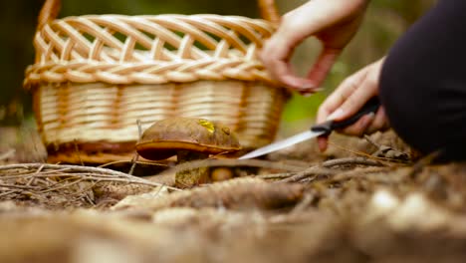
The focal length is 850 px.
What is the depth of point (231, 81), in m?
1.319
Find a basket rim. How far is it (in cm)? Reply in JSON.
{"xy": [145, 62], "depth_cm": 127.2}
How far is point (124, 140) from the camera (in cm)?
128.8
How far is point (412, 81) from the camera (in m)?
0.833
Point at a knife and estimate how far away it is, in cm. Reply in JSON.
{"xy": [316, 131], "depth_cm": 96.3}
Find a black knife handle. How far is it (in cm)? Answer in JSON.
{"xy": [349, 120], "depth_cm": 96.6}
